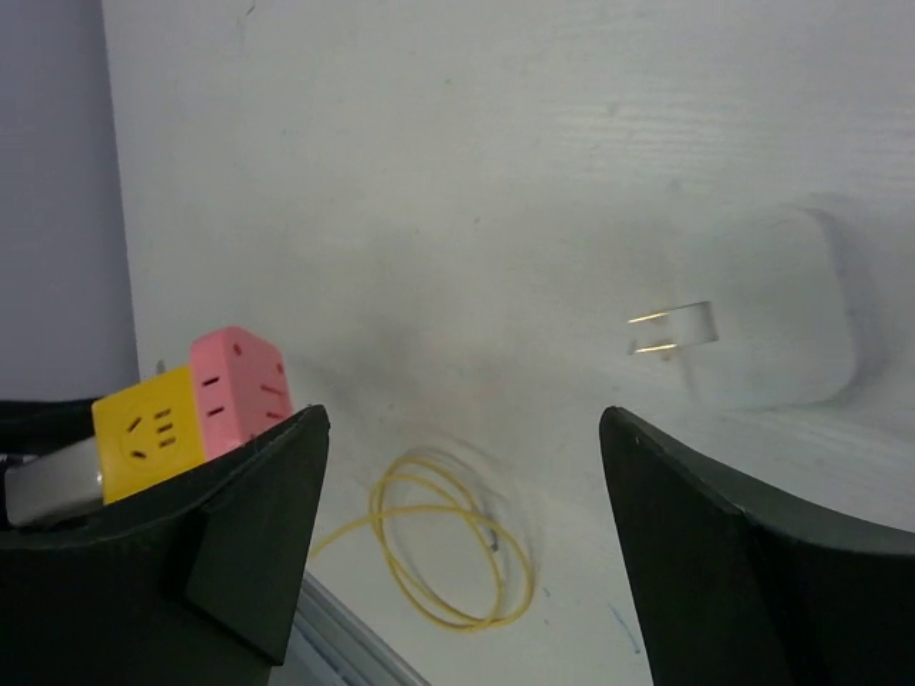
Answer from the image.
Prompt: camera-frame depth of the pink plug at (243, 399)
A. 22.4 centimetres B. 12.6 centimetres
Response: A

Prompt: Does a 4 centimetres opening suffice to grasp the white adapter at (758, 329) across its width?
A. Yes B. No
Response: B

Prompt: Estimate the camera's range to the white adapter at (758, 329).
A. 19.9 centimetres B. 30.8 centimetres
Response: A

